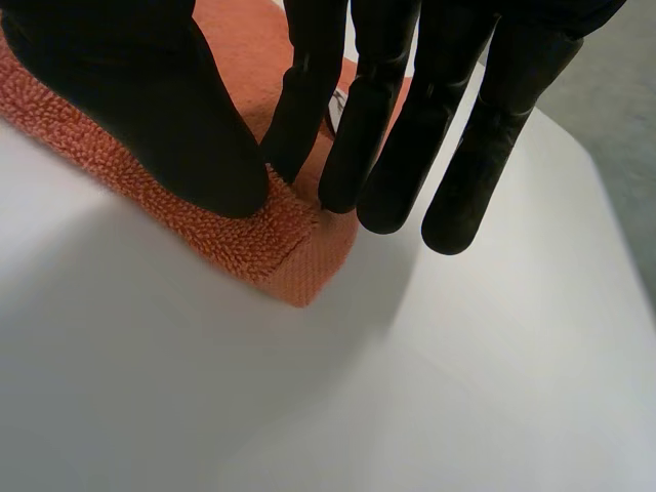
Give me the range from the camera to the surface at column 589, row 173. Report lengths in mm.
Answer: The surface at column 589, row 173 sits about 474 millimeters away.
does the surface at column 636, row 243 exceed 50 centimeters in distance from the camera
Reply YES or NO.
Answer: YES.
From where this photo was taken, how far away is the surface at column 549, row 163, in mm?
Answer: Its depth is about 409 millimeters.
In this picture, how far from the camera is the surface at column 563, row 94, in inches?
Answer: I'd estimate 21.8 inches.
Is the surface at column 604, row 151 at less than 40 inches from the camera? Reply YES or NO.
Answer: YES.
